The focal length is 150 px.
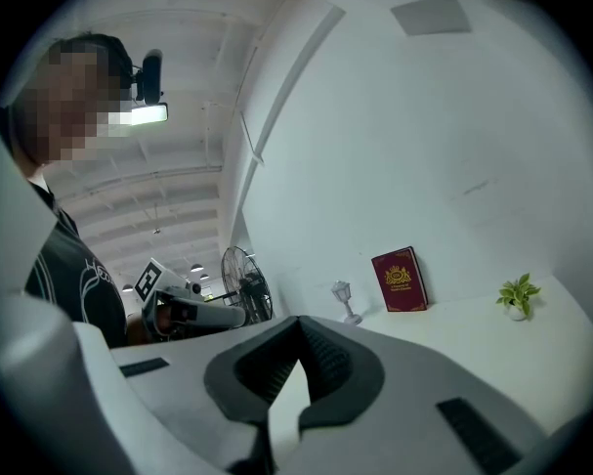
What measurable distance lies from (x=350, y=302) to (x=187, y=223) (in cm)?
459.5

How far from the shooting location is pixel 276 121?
952mm

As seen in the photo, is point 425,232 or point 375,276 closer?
point 425,232

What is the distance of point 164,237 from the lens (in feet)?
12.118

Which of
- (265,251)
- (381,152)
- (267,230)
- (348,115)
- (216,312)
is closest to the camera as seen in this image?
(216,312)

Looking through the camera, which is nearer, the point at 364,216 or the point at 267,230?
the point at 364,216

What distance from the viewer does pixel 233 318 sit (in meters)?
0.166

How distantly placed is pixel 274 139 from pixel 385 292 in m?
1.232

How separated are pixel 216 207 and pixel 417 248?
182.46 inches

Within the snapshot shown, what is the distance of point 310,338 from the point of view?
0.294 ft

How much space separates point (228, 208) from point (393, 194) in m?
2.796

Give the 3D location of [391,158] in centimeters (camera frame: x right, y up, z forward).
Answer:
(32.3, 27.1, 41.7)

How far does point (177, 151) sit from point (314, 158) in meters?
2.710

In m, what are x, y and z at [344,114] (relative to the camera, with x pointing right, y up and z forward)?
(0.204, 0.532, 0.513)

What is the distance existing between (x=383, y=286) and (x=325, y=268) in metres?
0.367

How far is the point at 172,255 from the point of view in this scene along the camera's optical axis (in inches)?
159.83

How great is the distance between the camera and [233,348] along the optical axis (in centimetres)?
6.2

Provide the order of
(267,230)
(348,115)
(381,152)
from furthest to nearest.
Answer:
(267,230) > (348,115) > (381,152)

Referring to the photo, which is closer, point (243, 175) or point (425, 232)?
point (425, 232)

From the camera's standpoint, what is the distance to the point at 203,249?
461.6 cm

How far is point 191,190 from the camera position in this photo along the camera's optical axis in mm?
3070

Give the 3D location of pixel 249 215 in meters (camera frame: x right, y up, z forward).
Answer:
(-0.620, 0.291, 1.894)

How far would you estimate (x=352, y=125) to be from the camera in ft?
1.643
